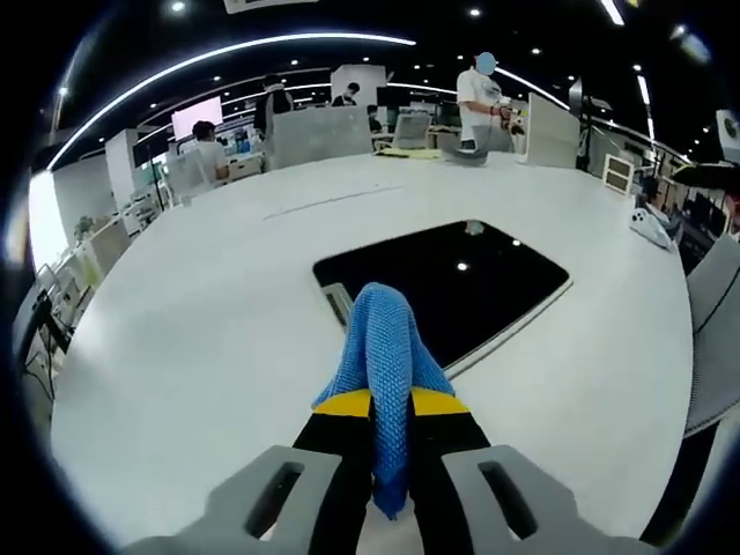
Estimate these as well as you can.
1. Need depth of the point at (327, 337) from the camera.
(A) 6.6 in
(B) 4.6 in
A
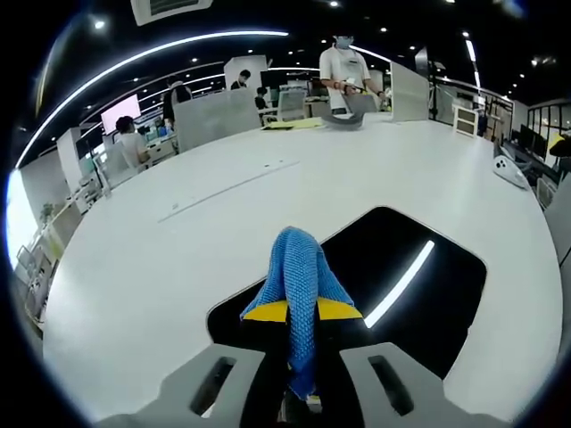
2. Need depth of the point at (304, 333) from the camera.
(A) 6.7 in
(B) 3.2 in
B
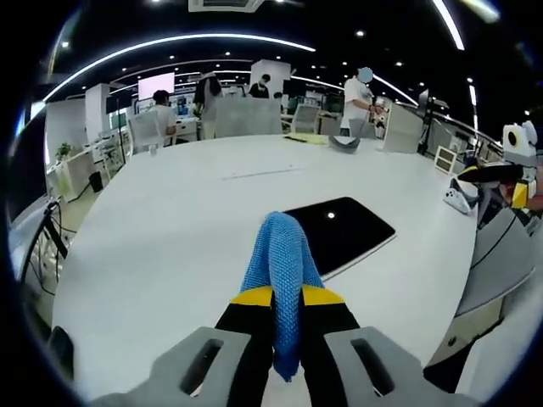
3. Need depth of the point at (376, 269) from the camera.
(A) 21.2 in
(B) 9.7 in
B
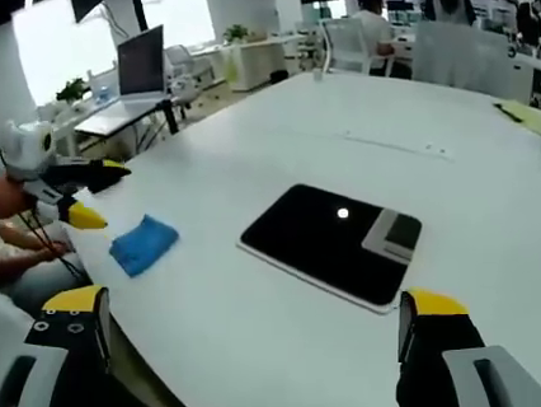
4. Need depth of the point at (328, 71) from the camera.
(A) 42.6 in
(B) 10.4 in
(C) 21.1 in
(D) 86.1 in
D
